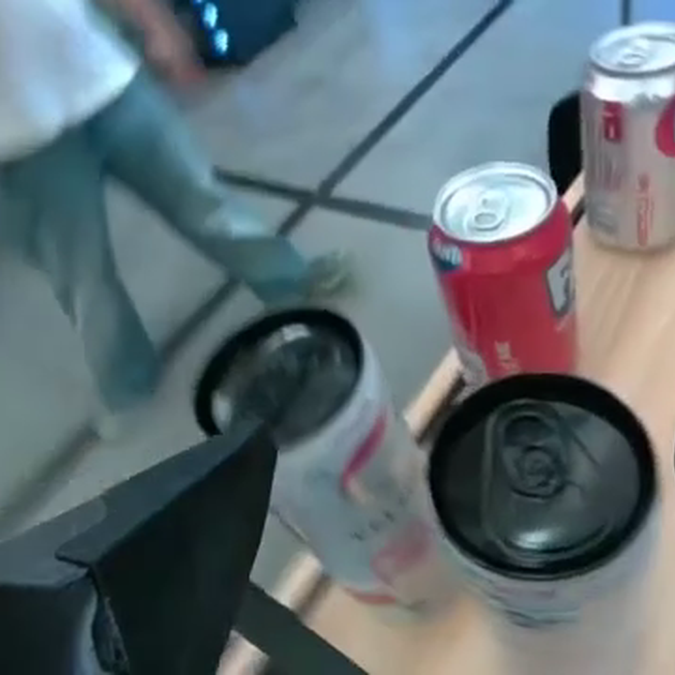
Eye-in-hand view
To center the upright can at <537, 495> on the gripper's axis, what sideways and vertical motion is required in cm? Answer: 1.7cm to the right, 2.5cm down
If the gripper moves 5cm in the direction it points, is it still short of the upright can at <537, 495>, or not? Return a boolean. Answer: False
